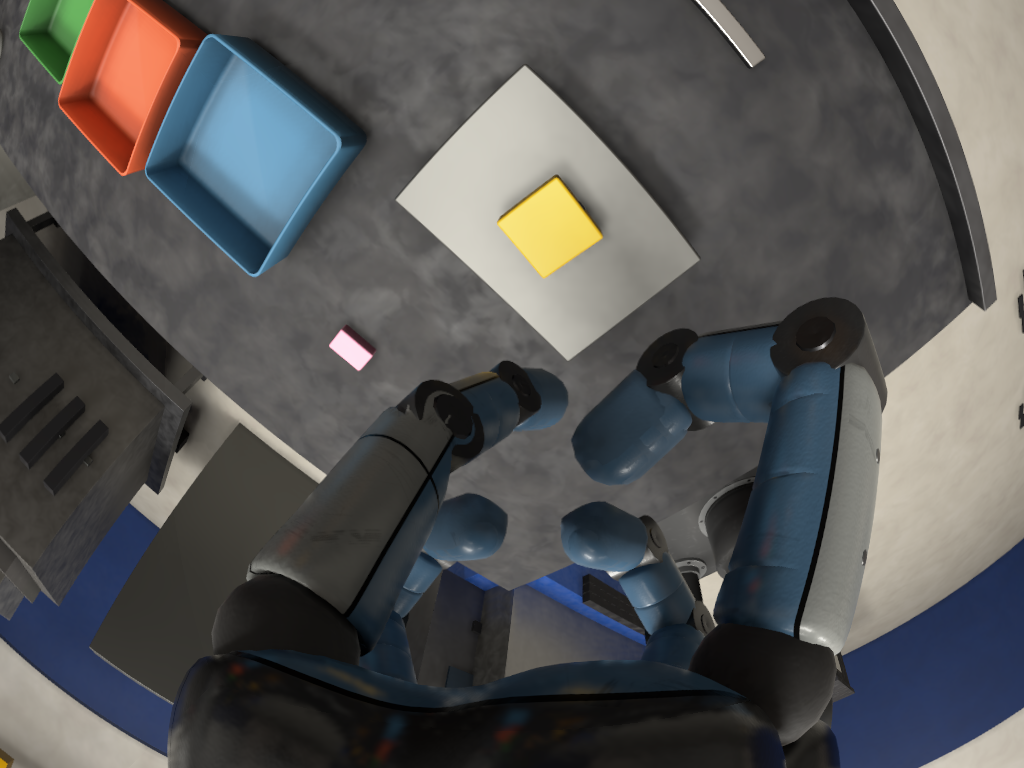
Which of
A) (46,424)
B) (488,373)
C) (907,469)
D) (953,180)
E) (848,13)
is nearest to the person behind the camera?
(488,373)

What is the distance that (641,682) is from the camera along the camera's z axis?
2.8 cm

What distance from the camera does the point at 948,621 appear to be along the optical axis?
91.09 inches

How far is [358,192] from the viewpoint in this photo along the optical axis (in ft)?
1.030

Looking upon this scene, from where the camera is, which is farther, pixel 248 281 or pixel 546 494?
pixel 546 494

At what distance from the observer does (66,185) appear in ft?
0.987

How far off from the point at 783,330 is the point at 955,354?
225.2 cm

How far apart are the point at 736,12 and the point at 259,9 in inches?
14.42

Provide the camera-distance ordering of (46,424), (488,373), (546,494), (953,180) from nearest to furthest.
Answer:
(488,373) < (953,180) < (546,494) < (46,424)

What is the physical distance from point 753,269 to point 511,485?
1.076 ft

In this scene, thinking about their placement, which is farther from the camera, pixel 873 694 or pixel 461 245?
pixel 873 694

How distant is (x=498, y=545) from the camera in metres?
0.112

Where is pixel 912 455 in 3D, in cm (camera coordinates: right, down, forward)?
(203.0, 36.2, 156.7)

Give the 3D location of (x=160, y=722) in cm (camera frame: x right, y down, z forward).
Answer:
(-250.0, 240.8, 174.5)

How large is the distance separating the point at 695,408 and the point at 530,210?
0.216 m

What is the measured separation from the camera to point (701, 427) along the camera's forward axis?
0.289 ft

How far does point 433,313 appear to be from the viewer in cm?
37.0

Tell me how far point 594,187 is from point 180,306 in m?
0.438

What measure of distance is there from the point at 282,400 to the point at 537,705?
49.0 centimetres

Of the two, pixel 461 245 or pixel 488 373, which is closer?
pixel 488 373

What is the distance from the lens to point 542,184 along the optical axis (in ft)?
0.868

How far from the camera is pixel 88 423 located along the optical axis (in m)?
1.027

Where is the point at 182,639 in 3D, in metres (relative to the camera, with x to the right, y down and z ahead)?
(-1.183, 0.917, 1.084)
